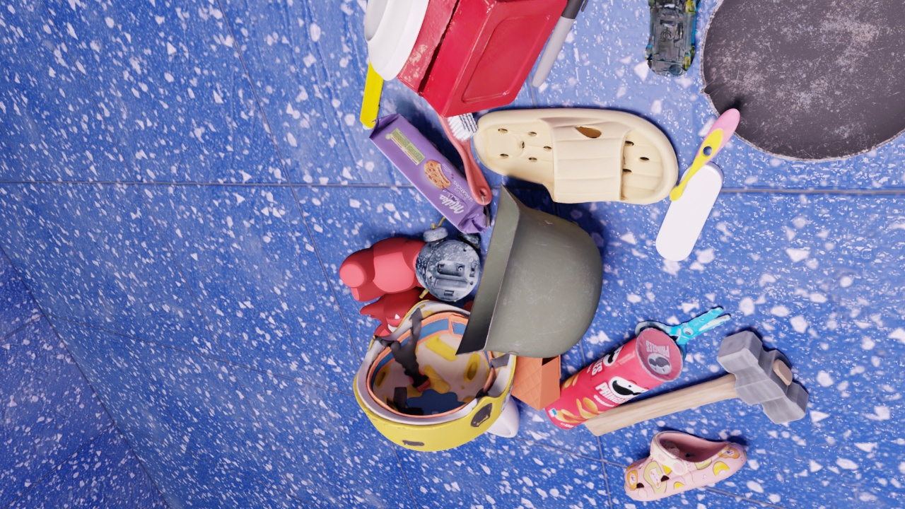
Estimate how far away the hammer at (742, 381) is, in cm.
89.1
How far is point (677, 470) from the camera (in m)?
0.889
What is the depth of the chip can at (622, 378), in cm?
92.0
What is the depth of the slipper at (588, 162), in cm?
77.0
